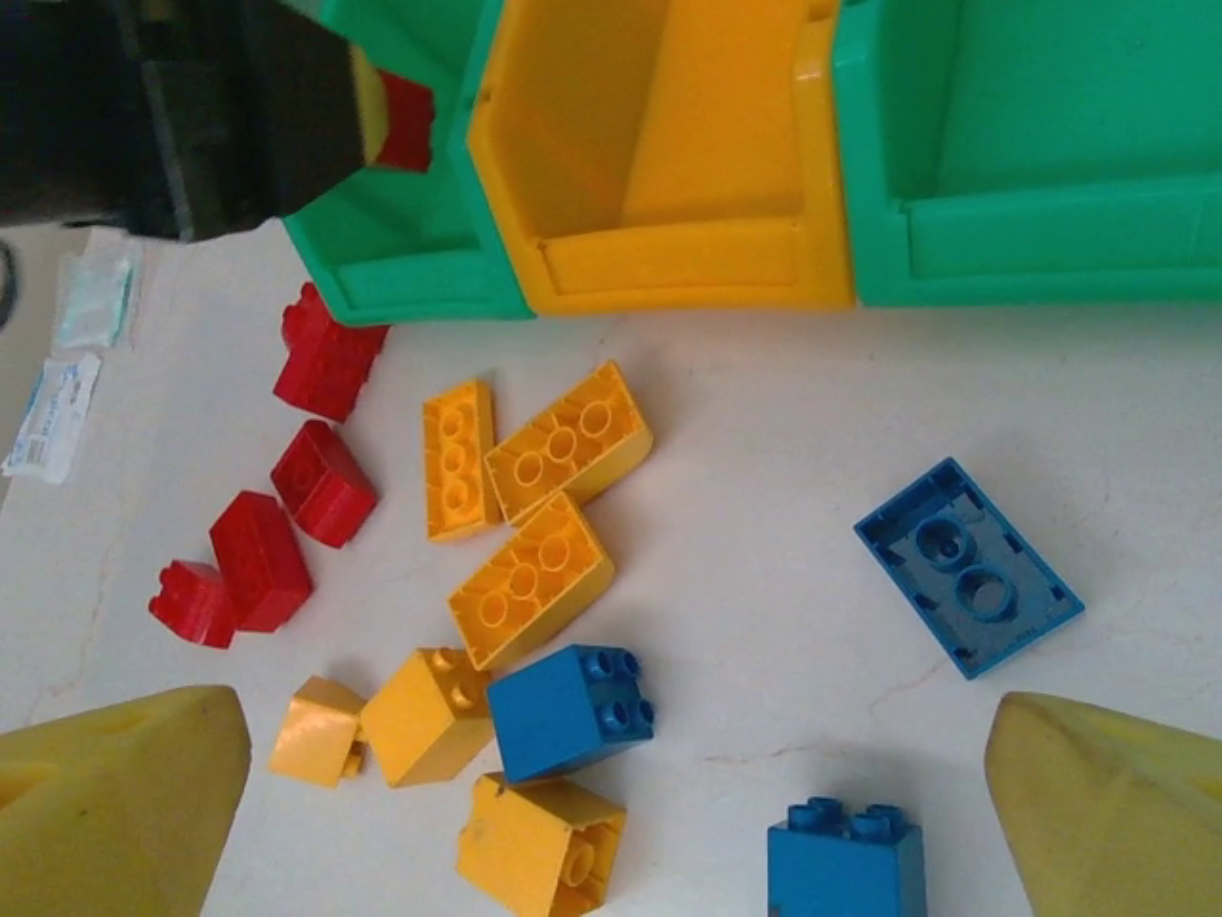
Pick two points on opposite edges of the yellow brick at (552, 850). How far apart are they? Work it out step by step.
Physical size: about 4.9 cm
Endpoints: (464, 827), (612, 866)
Apparent size = sqrt((612 - 464)^2 + (866 - 827)^2) = 153 px
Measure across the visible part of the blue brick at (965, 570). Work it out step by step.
Physical size: about 3.1 cm
Endpoints: (916, 608), (1016, 532)
Apparent size = sqrt((1016 - 916)^2 + (608 - 532)^2) = 126 px
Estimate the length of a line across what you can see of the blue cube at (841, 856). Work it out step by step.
Physical size: about 3.9 cm
Endpoints: (768, 856), (923, 856)
Apparent size = 923 - 768 = 155 px
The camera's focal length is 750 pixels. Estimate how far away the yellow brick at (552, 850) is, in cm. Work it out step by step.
Depth = focal length * physical size / apparent size = 750 * 4.9 / 153 = 24.0 cm
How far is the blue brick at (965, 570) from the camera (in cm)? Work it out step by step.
Depth = focal length * physical size / apparent size = 750 * 3.1 / 126 = 18.5 cm
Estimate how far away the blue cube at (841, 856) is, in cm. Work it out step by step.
Depth = focal length * physical size / apparent size = 750 * 3.9 / 155 = 18.9 cm
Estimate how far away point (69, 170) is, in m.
0.183
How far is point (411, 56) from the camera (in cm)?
35.8
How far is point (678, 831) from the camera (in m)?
0.234
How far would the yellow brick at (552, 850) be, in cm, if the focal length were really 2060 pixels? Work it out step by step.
Depth = focal length * physical size / apparent size = 2060 * 4.9 / 153 = 66.0 cm
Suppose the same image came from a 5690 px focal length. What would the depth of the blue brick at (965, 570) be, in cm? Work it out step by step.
Depth = focal length * physical size / apparent size = 5690 * 3.1 / 126 = 140.0 cm
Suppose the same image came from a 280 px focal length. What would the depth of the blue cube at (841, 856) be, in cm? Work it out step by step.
Depth = focal length * physical size / apparent size = 280 * 3.9 / 155 = 7.0 cm
